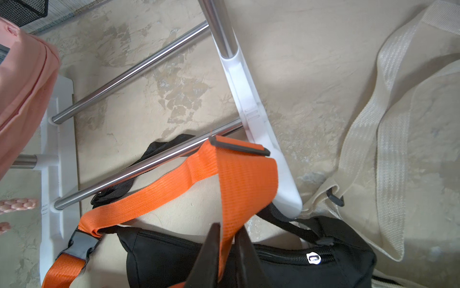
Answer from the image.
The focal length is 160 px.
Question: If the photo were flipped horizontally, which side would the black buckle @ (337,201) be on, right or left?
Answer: left

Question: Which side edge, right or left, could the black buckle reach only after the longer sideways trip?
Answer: left

